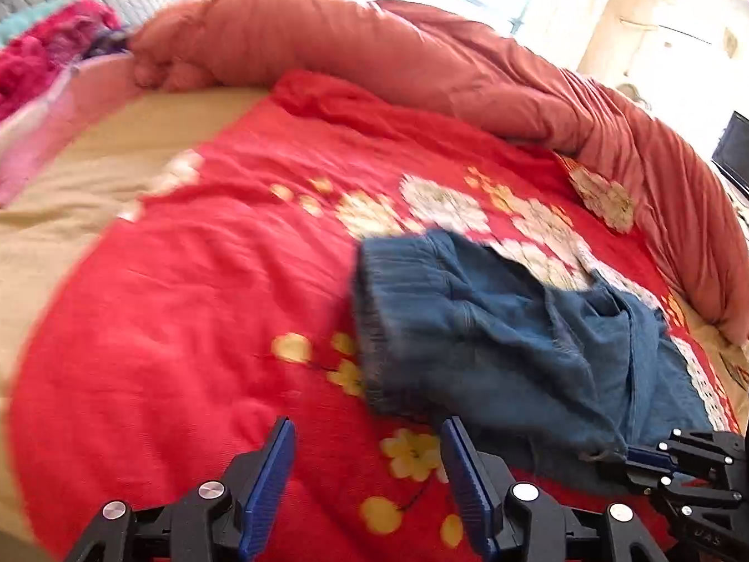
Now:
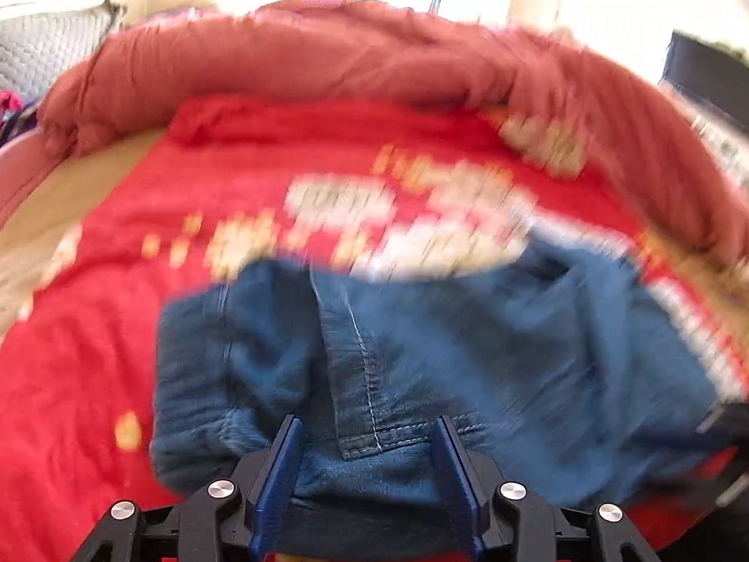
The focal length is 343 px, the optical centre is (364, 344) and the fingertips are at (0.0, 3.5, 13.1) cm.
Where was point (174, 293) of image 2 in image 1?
[319, 239]
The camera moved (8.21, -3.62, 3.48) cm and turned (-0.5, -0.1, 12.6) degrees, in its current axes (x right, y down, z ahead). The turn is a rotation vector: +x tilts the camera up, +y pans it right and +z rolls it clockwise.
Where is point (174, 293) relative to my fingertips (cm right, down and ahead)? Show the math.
Match in image 1: (319, 239)
Lens distortion: too large to triangulate
Depth: about 21.4 cm
Right of the camera: about -13.5 cm
Down from the camera: about -3.6 cm
Offset = (right, down, depth) - fingertips = (-13.5, -3.6, 21.4) - (0.0, 3.5, 13.1) = (-13.5, -7.1, 8.3) cm
Between the fingers? no
